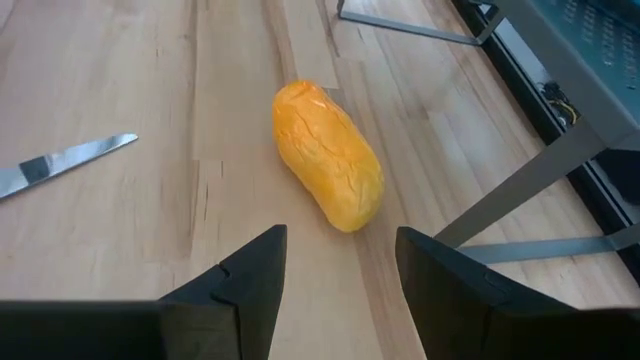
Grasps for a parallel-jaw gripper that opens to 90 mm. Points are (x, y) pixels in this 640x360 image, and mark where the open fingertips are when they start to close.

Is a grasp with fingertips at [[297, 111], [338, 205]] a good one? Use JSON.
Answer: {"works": false, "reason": "too_narrow"}

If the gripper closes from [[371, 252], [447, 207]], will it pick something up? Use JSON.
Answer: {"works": false, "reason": "misses"}

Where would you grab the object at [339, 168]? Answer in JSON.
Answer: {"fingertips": [[299, 218], [389, 178]]}

